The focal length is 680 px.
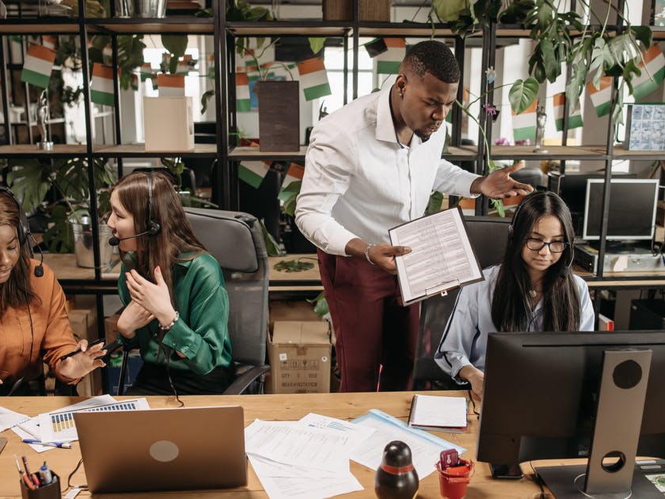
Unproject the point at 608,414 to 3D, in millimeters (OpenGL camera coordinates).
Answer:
(518, -310, -1332)

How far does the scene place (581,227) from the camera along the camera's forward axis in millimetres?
3280

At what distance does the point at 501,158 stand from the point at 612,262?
0.73 metres

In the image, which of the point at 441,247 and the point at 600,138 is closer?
the point at 441,247

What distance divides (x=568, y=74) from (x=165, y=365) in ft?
10.2

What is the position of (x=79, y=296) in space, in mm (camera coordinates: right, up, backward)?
(-1260, -234, -3319)

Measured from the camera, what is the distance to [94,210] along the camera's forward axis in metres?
2.90

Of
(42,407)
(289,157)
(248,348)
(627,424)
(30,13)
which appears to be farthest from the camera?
(30,13)

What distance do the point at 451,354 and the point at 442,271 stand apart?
229 mm

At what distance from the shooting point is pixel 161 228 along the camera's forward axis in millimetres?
1895

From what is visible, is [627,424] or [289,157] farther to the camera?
[289,157]

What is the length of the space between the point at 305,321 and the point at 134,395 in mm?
1483

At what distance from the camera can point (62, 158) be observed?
300 centimetres

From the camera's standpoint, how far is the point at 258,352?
206 cm

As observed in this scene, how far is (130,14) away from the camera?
110 inches

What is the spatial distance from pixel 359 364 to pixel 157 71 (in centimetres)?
317

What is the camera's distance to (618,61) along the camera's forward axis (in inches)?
113

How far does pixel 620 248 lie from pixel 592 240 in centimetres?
13

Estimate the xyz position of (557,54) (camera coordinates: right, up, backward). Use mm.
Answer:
(908, 791, -2859)

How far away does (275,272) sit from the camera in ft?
10.5

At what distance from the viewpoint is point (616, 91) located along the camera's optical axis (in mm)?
3007

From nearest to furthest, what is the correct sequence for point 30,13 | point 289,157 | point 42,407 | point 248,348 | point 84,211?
1. point 42,407
2. point 248,348
3. point 289,157
4. point 84,211
5. point 30,13

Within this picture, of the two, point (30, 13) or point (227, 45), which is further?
point (30, 13)
